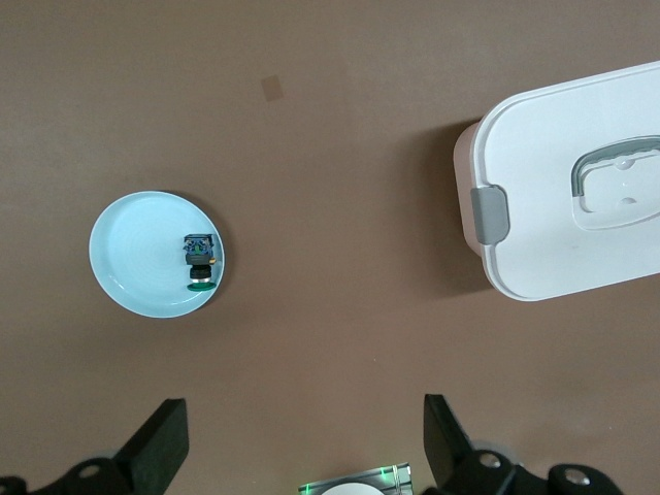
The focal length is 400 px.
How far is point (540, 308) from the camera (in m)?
0.636
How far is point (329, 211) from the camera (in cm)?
57.5
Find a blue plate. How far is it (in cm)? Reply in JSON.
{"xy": [140, 268], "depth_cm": 57.7}
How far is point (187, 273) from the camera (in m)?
0.584
